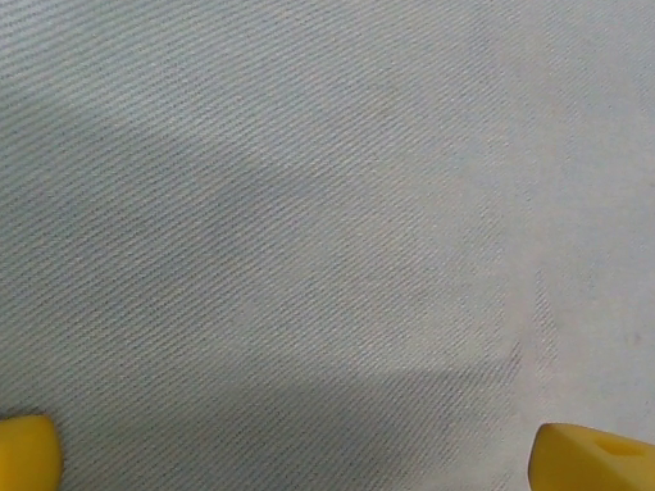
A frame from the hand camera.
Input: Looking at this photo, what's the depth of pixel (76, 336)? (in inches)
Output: 3.9 in or so.
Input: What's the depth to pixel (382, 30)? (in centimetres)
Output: Approximately 13.8 cm.
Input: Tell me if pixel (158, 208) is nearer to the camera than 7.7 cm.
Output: no
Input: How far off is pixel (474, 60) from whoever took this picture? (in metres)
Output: Somewhere near 0.155 m.
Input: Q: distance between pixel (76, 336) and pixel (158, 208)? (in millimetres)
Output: I get 31 mm.
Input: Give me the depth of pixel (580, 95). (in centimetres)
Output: Looks like 17.9 cm.
